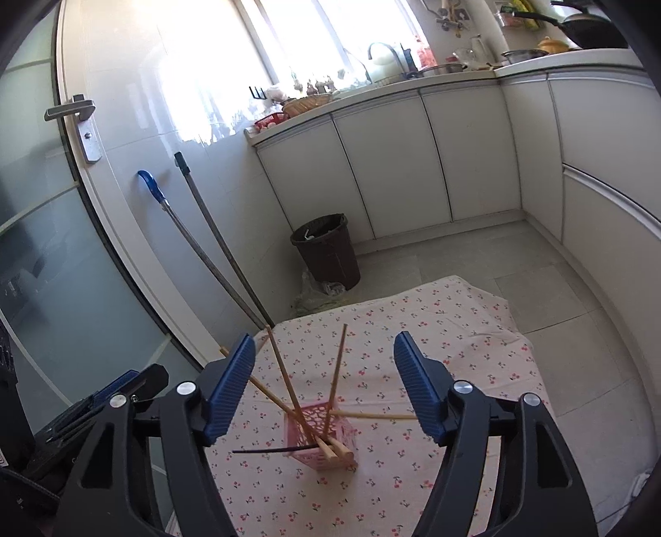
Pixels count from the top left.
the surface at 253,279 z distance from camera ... 94.0cm
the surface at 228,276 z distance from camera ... 80.7cm
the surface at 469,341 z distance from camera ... 39.0cm
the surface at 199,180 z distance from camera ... 74.5cm
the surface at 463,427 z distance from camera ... 5.6cm
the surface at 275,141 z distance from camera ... 106.8cm
